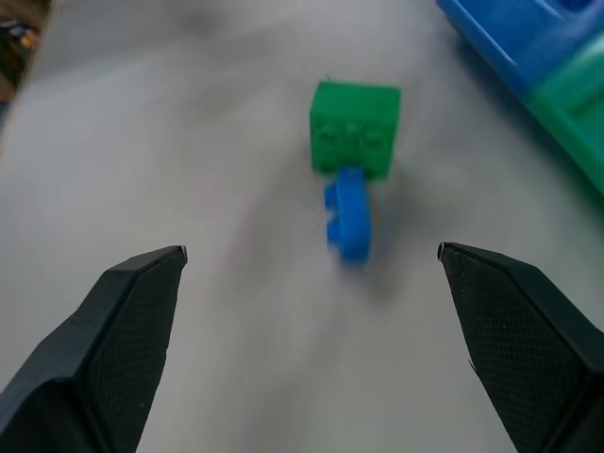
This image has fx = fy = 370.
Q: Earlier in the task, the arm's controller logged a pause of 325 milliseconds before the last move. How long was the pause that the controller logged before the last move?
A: The logged pause was 325 milliseconds.
Q: Give the depth of the green block @ 356,127 relative to the camera. Use inches.
A: ~5.6 inches
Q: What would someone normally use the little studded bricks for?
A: They are normally snapped together to build toy models.
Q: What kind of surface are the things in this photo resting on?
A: A plain, light grey surface
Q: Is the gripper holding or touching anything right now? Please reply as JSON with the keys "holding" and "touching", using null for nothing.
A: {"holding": null, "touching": null}
